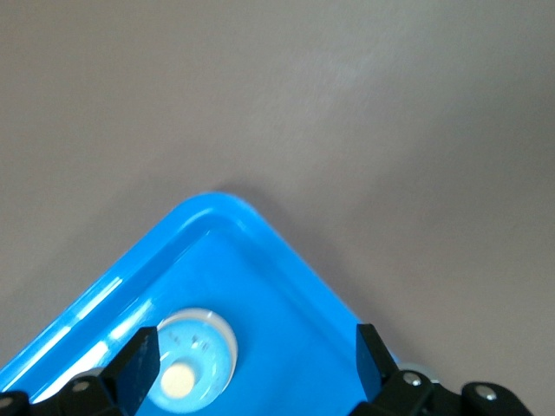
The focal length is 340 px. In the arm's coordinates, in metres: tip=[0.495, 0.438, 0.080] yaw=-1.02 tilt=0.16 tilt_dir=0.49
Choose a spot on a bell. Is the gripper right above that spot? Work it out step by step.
Bell: at (195, 358)
Going straight down, the gripper lands at: (263, 295)
Error right in the image ≈ -0.042 m
Error up in the image ≈ -0.030 m
Image right, in the arm's axes = (cos(yaw), sin(yaw)) = (cos(-1.02), sin(-1.02)) = (0.523, -0.852)
Image up, in the arm's axes = (-sin(yaw), cos(yaw)) = (0.852, 0.523)
Move = error right × image right + error up × image up = -0.042 × (0.523, -0.852) + (-0.030) × (0.852, 0.523) = (-0.048, 0.020) m
New position = tip + move = (0.495, 0.438) + (-0.048, 0.020) = (0.447, 0.458) m
Length of the move = √((-0.048)² + 0.020²) = 0.052 m
Lined up (within 0.02 m)? 0.052 ≥ 0.02, so no
